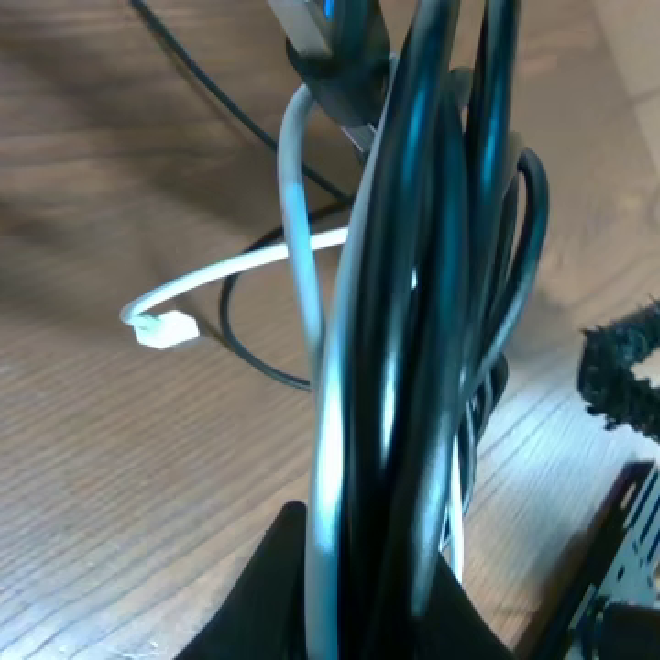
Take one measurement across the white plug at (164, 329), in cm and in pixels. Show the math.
Physical size ≈ 2.9 cm
Opposite edges: (137, 333), (197, 326)
Apparent size = √((197 − 137)² + (333 − 326)²) = 60 px
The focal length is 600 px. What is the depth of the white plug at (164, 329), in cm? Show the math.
Distance from the camera = focal length × physical size ÷ apparent size = 600 × 2.9 ÷ 60 = 29.0 cm
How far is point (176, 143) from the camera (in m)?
0.310
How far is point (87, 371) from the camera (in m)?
0.257
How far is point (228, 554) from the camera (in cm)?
28.4
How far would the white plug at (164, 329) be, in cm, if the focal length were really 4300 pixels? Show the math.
Distance from the camera = focal length × physical size ÷ apparent size = 4300 × 2.9 ÷ 60 = 207.8 cm
